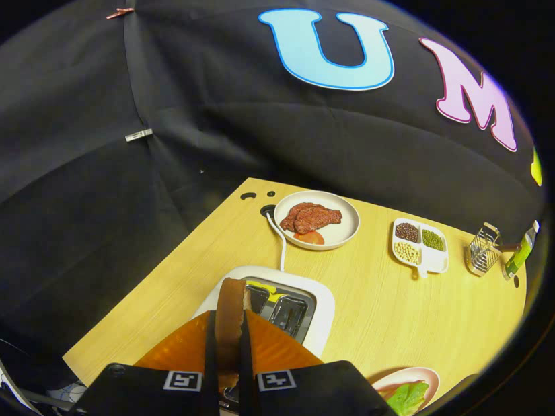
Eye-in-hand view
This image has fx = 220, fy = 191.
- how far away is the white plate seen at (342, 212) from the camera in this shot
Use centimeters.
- About 53.6cm.
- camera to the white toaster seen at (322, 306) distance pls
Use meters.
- About 0.173m.
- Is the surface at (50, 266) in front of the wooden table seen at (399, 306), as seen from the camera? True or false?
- False.
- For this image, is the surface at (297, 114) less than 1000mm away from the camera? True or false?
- True.
